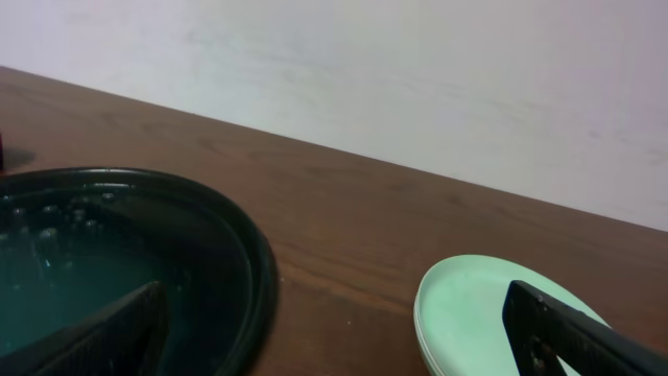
The black tray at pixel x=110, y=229 sits 14 inches from the camera.
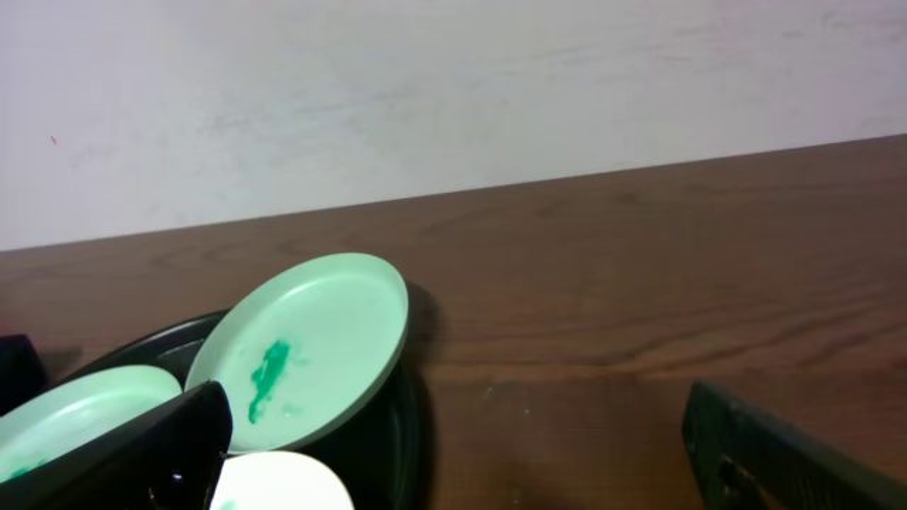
The black tray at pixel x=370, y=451 sits 11 inches from the camera.
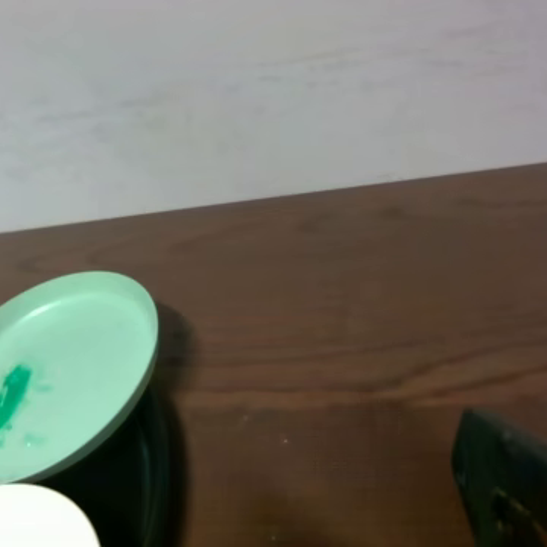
The black tray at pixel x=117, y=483 sits 11 inches from the camera.
